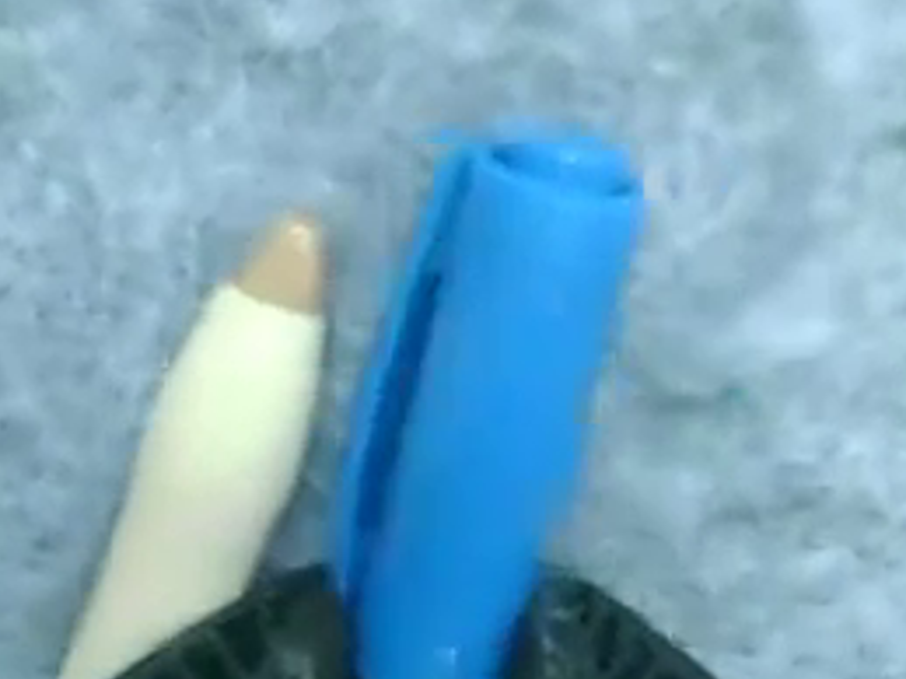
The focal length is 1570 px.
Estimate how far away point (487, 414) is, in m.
0.10
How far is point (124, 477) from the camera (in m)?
0.12
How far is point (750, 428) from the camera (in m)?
0.11
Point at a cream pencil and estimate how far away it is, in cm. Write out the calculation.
Location: (208, 456)
Endpoints: (138, 453), (284, 505)
Apparent size = sqrt((284 - 138)**2 + (505 - 453)**2) = 155 px
True size ~ 1.1 cm
Distance = focal length * true size / apparent size = 1570 * 1.1 / 155 = 11.1 cm
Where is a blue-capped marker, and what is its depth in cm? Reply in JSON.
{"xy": [484, 383], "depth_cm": 10.0}
